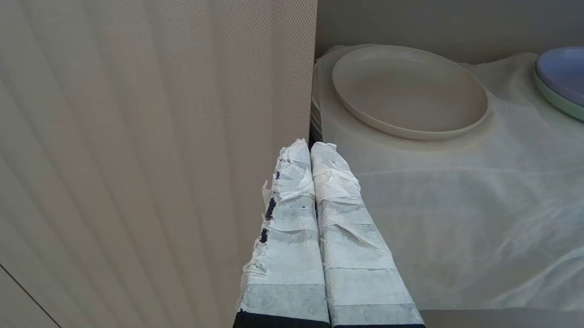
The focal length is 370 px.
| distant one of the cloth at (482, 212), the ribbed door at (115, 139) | the cloth |
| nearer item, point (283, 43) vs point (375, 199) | point (283, 43) |
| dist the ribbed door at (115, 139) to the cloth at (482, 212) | 39.3 centimetres |
